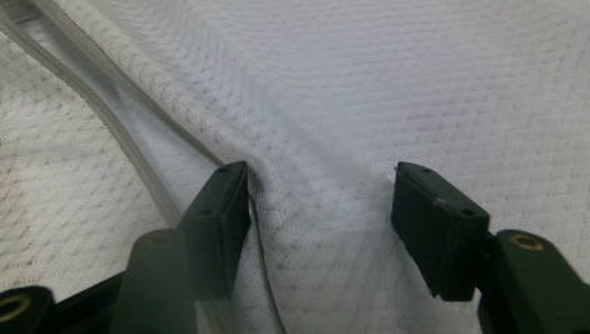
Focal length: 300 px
What's the depth to the surface at (461,210)? Report lengths in m. Just the number.
0.066
How far does the camera sit from the surface at (116,117)? Report lengths in m. Just the number.
0.112
Given the surface at (405,284) and the surface at (36,24), return the one farther from the camera.
surface at (36,24)
Tell me the distance between the camera and the surface at (475,34). Report lengths in m. Just the number.
0.149
So how far is the surface at (405,284) from the surface at (262,22)? Report lengths in m. Just the number.
0.135
